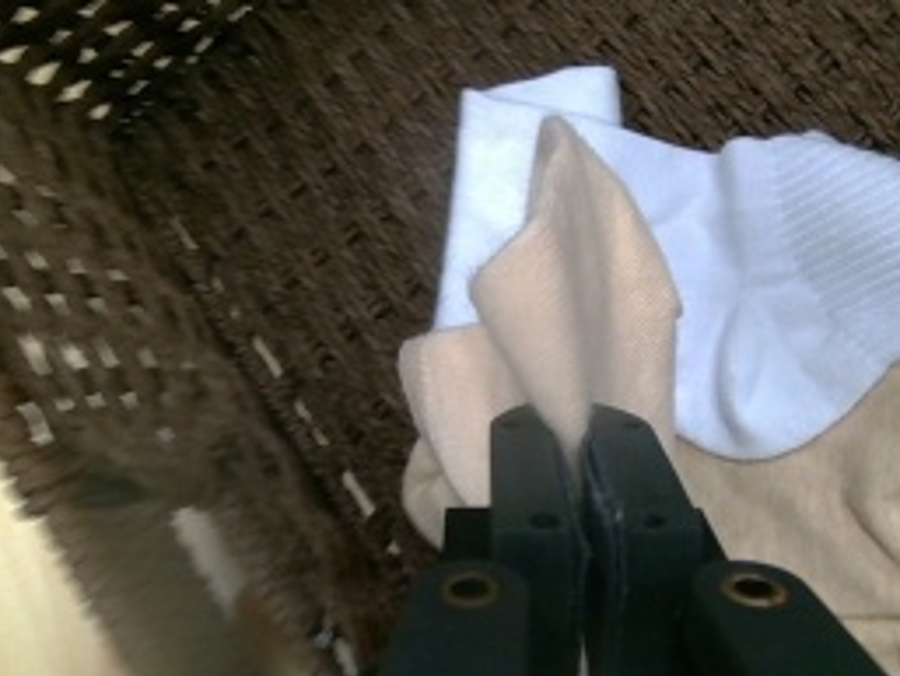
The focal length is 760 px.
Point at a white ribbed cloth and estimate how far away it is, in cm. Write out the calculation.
Pixel: (849, 260)
Edge pixels: (751, 457), (845, 149)
Size in pixels = √((845 − 751)² + (457 − 149)²) = 322 px
Actual size ≈ 8.3 cm
Depth = focal length × actual size ÷ size in pixels = 760 × 8.3 ÷ 322 = 19.6 cm
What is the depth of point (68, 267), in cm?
17.8
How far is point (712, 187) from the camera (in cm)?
21.5
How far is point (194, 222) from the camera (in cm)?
25.1
